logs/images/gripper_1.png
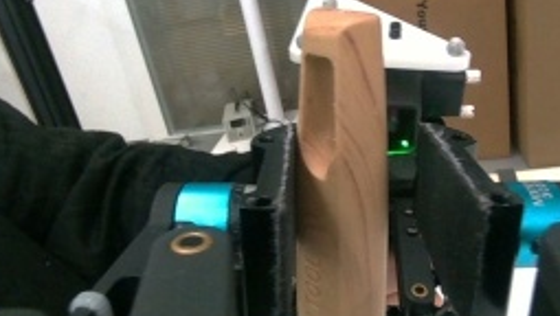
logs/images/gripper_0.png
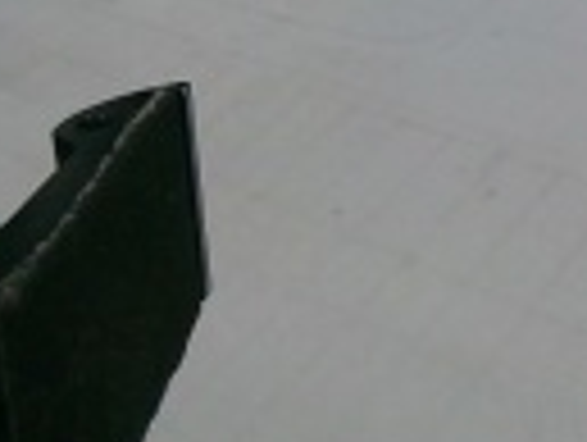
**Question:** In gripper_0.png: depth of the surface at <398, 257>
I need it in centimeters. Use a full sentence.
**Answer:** The camera is separated from the surface at <398, 257> by 27 cm.

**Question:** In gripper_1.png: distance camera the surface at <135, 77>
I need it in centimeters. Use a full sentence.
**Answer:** Relative to the camera, the surface at <135, 77> sits at a depth of 251 cm.

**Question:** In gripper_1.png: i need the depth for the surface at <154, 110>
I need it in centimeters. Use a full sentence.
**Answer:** Seen from the camera, the surface at <154, 110> lies at a depth of 257 cm.

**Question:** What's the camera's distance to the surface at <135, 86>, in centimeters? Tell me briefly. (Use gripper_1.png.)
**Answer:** The surface at <135, 86> sits 253 cm from the camera.

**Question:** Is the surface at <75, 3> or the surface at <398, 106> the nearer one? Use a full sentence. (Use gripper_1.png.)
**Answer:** Comparing the surface at <75, 3> and the surface at <398, 106>, the smaller distance from the camera belongs to the surface at <398, 106>.

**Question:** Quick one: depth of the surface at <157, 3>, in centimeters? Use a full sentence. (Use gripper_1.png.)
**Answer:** The distance between the lens and the surface at <157, 3> is 239 cm.

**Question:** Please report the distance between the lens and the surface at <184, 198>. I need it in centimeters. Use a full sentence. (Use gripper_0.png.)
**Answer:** Relative to the camera, the surface at <184, 198> sits at a depth of 10 cm.

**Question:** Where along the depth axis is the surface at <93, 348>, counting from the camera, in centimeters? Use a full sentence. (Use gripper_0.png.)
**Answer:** Relative to the camera, the surface at <93, 348> sits at a depth of 8 cm.

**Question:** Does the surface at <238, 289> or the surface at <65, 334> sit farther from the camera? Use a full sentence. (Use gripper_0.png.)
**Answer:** Ranking the surface at <238, 289> and the surface at <65, 334> by depth, the farther comes out as the surface at <238, 289>.

